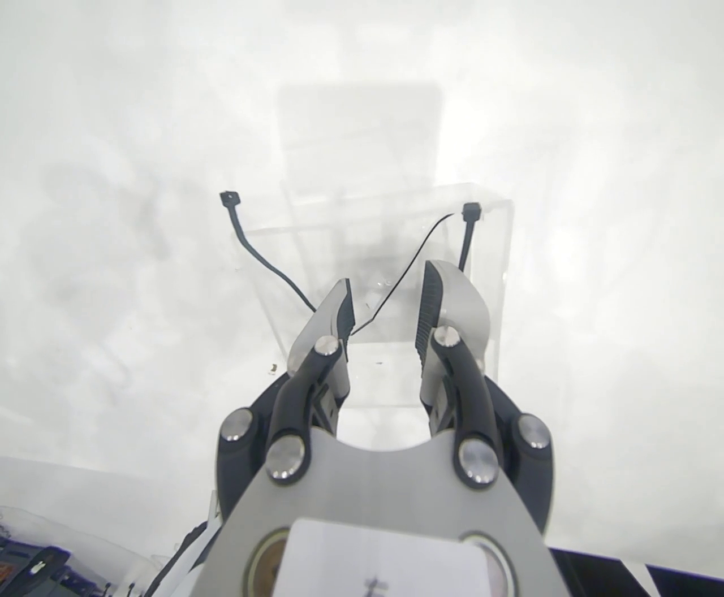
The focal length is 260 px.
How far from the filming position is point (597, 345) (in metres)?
0.146

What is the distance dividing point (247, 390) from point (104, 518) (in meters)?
0.388

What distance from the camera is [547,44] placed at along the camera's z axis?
90mm

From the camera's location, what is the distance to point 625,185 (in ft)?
0.356

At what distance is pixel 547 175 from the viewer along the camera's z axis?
4.28 inches

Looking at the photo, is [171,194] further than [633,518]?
No

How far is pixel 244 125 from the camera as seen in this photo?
0.109m

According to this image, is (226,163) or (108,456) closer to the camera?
(226,163)

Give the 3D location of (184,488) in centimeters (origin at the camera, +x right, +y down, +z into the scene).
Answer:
(-21.1, 22.1, 26.6)

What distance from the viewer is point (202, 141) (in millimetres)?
113

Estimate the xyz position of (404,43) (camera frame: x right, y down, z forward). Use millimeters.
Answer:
(7, -87, 93)

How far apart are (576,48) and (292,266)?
14.9cm

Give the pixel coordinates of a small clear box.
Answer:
(396,225)

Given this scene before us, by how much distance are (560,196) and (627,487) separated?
257 millimetres

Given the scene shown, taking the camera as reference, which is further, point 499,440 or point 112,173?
point 112,173

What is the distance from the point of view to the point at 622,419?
0.171 m

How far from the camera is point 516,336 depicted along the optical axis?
0.485 feet

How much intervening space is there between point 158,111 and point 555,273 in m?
0.199
